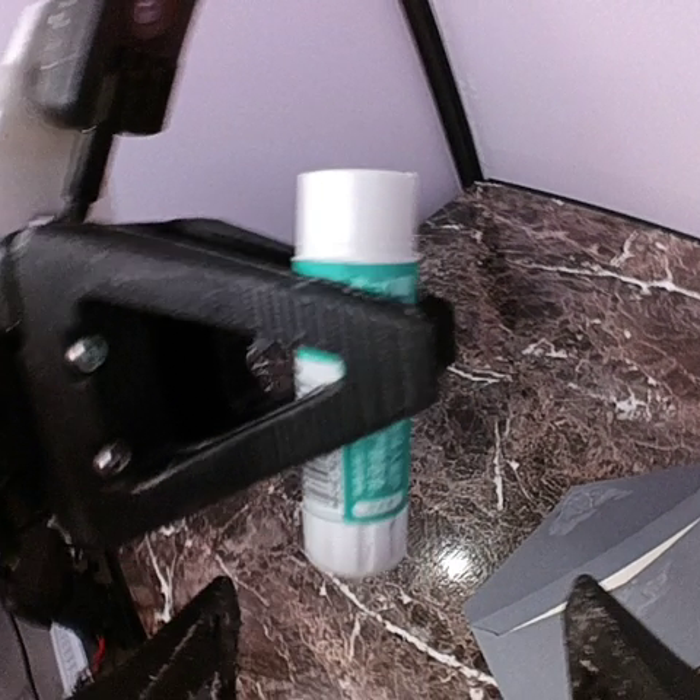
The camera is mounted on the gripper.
Which would a tape measure from the camera show a bigger reading for, the glue stick @ (358, 215) or the envelope @ (668, 538)?
The envelope
Seen from the reverse side of a transparent slide of this photo, which side of the envelope @ (668, 538) is the glue stick @ (358, 215) on: right or left?
Right
Which is nearer the left edge of the frame, the envelope @ (668, 538) or the glue stick @ (358, 215)?
The glue stick
